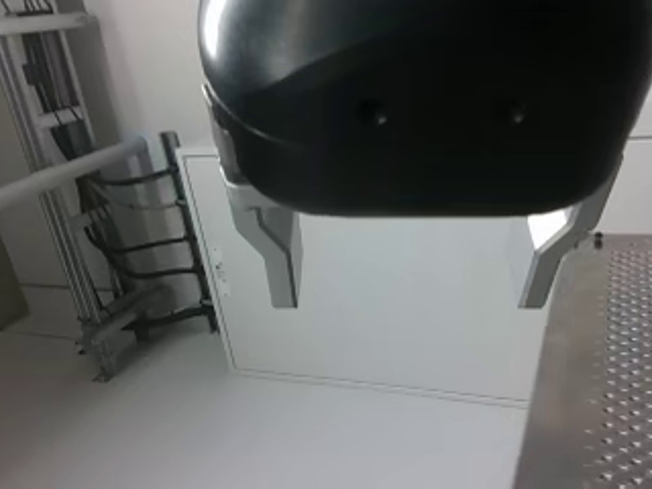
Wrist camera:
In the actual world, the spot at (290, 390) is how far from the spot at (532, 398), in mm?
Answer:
Looks like 1285 mm.
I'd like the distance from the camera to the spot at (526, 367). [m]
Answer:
Maybe 1.495 m.
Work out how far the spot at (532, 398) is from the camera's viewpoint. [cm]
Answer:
Somewhere near 53.1 cm.
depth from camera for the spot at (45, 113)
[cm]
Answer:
The depth is 179.5 cm.
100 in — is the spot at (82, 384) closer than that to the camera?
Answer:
Yep.
